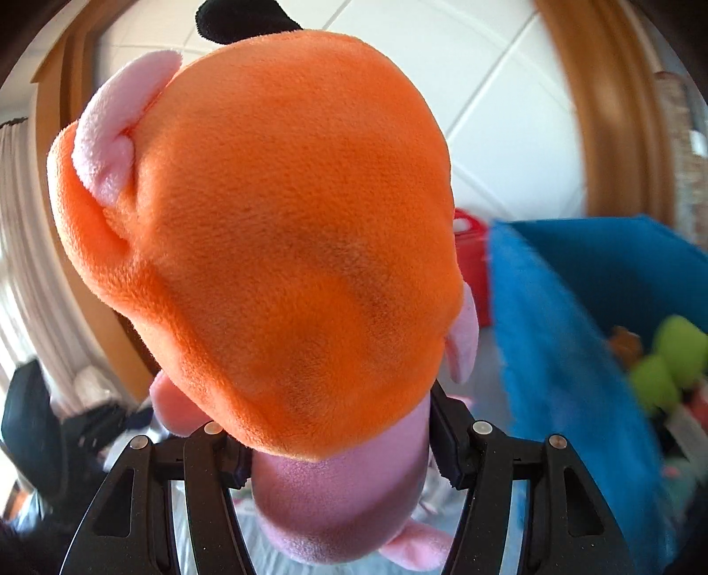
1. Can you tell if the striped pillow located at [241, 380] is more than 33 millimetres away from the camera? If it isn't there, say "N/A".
N/A
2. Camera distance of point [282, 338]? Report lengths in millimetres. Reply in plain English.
Point [282, 338] sits 53 millimetres from the camera.
